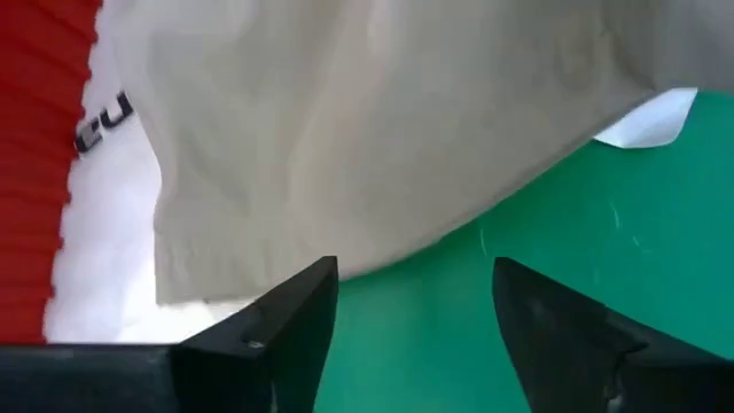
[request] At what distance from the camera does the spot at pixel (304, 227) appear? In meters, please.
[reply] The depth is 0.157 meters.
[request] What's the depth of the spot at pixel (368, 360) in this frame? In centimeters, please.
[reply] Around 17.0 centimeters.
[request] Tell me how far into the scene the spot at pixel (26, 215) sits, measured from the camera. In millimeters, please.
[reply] The depth is 228 millimeters.
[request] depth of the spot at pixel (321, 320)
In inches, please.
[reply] Roughly 3.4 inches.
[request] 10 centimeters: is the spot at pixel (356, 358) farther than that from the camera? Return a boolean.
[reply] True
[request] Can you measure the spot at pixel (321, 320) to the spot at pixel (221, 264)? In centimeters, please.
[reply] Roughly 8.9 centimeters.
